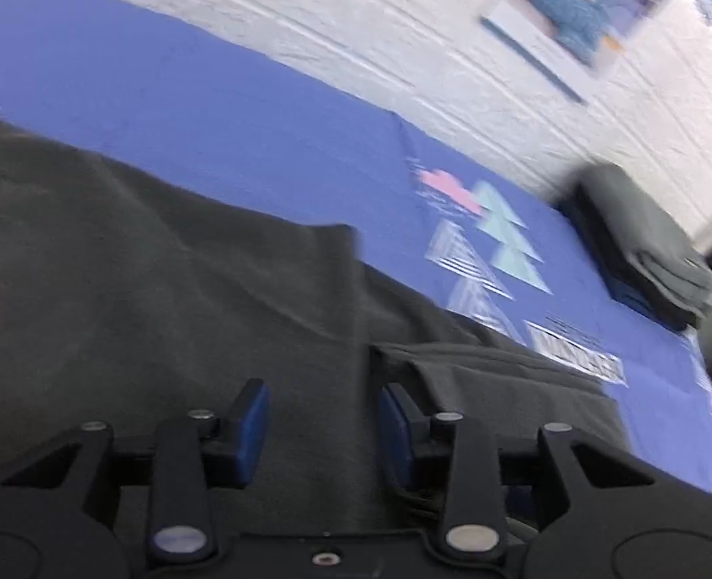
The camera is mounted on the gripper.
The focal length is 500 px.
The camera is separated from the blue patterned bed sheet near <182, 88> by 33.4 cm.
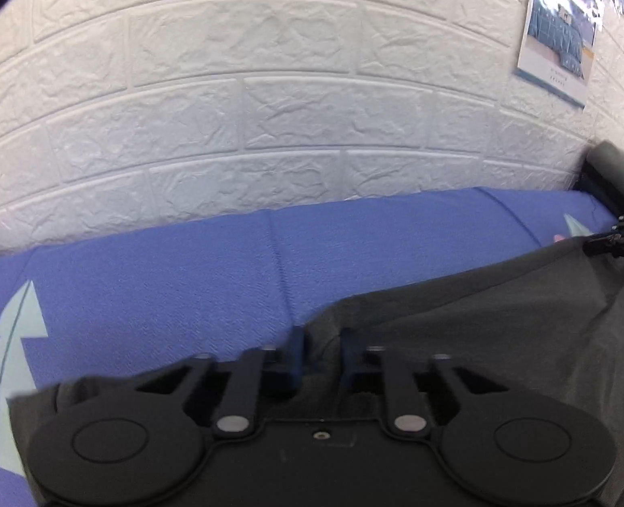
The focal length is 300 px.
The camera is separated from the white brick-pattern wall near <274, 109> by 23.5 cm.
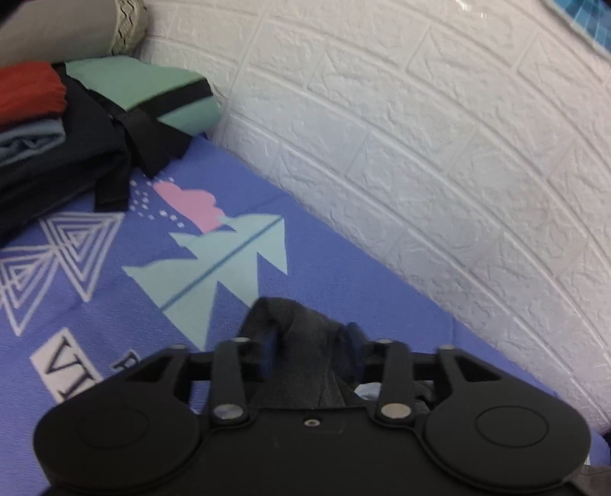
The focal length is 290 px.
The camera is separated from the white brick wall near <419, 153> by 27.3 cm.
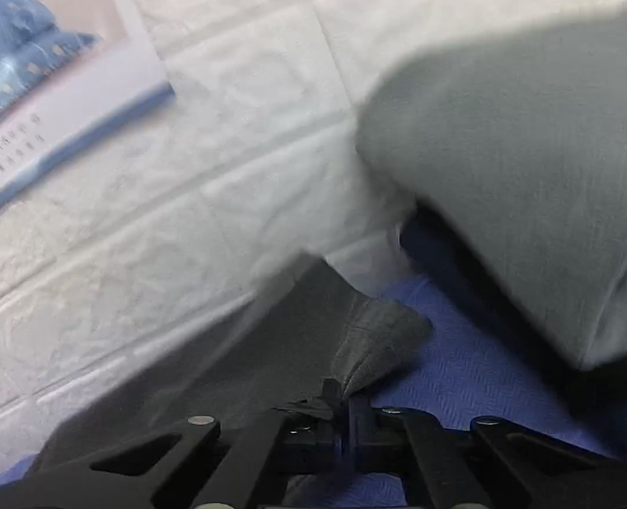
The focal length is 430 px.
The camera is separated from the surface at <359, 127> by 24.5 cm.
